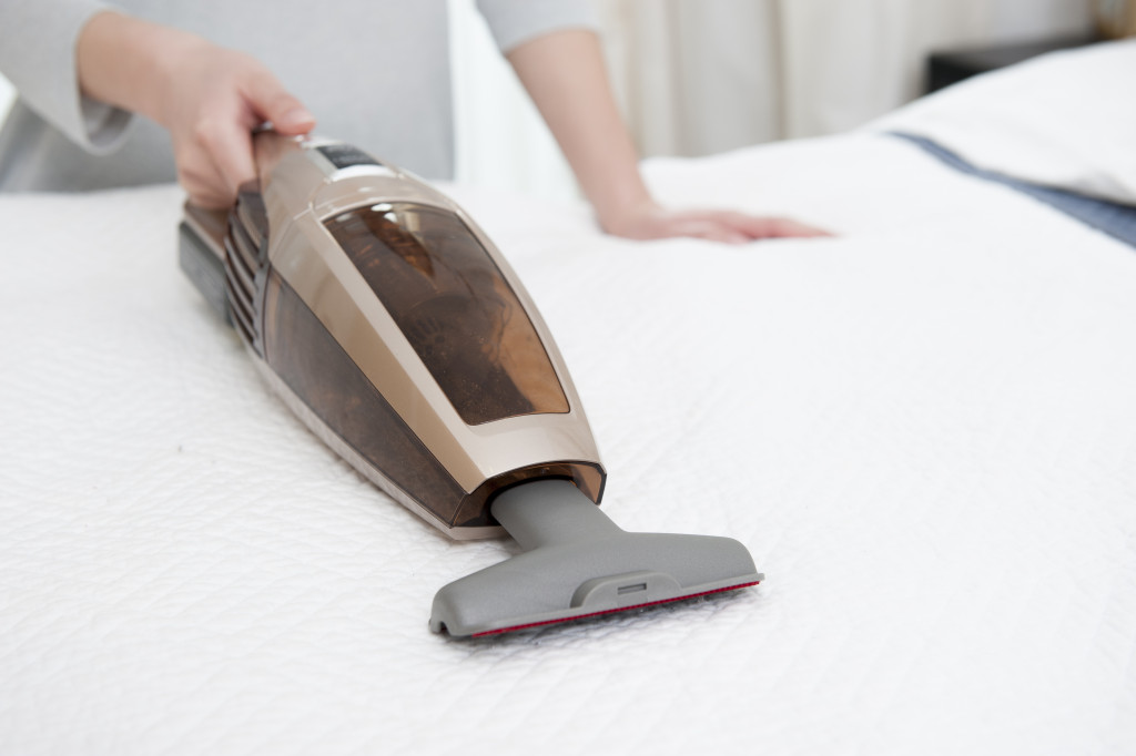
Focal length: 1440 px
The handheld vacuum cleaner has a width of 10.1 cm.
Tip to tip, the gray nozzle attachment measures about 11.9 cm.
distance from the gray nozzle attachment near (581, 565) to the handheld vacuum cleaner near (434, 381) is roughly 10.2 cm
